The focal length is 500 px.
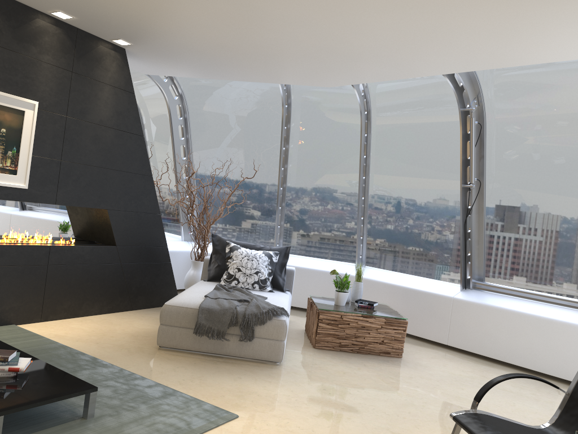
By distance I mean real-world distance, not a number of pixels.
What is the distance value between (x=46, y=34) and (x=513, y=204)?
5.20 m

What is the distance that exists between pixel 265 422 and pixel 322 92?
15.5ft

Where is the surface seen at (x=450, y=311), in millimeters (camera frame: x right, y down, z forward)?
(1923, 1122, 5974)

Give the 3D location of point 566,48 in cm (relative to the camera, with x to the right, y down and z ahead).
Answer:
(215, -130, 388)

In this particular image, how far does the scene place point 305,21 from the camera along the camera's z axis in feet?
13.2

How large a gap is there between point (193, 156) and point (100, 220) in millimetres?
2425

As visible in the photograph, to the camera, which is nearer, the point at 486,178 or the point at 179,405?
the point at 179,405

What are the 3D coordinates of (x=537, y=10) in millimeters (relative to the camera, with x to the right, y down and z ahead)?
(1641, -1365, 3311)

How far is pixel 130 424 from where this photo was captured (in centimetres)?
295

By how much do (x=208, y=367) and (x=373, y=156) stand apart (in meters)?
3.96

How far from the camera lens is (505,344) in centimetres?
550

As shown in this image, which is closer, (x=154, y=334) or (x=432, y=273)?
(x=154, y=334)

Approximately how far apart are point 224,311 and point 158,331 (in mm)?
629

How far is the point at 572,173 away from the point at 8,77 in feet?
18.3

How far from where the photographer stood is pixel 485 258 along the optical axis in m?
6.15

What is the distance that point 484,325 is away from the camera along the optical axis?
568 cm

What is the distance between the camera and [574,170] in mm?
5263

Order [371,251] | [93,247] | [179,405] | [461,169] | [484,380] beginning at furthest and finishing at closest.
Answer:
[371,251] → [461,169] → [93,247] → [484,380] → [179,405]

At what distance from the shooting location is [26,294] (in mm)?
4744

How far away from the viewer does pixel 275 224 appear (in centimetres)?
737

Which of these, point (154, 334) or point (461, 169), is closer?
point (154, 334)

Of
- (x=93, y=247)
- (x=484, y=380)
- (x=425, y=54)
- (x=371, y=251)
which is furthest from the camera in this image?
(x=371, y=251)

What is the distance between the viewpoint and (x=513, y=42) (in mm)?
3882
